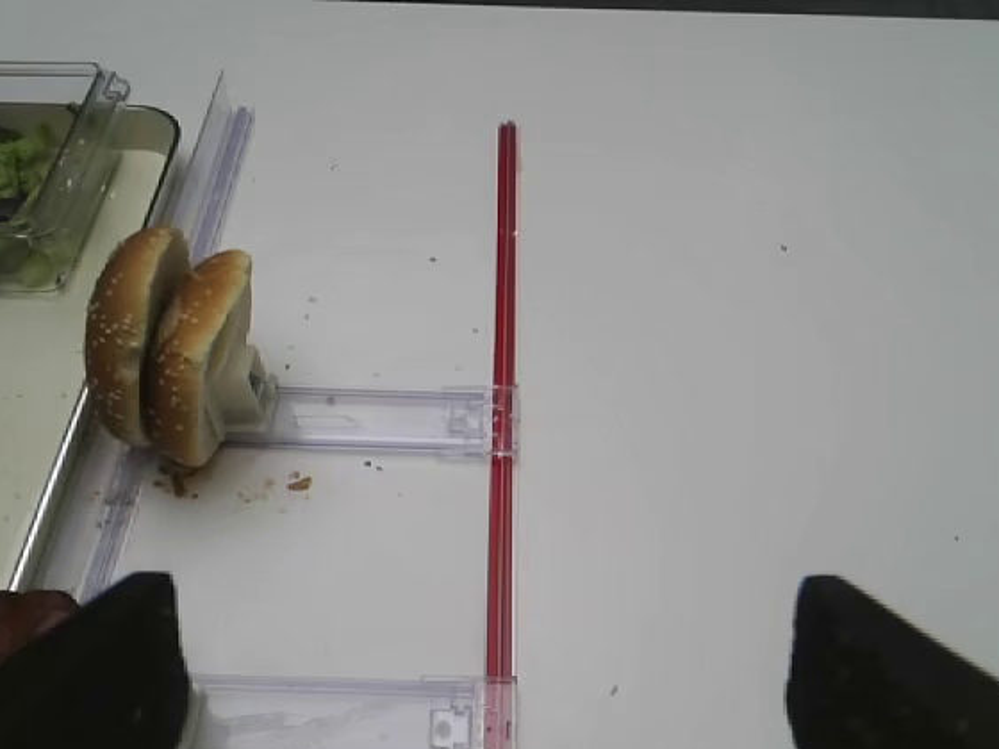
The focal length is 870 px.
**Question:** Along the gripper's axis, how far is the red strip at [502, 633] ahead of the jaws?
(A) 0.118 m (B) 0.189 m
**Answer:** B

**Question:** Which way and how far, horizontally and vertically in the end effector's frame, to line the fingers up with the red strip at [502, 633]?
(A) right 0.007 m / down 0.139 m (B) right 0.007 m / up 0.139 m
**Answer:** A

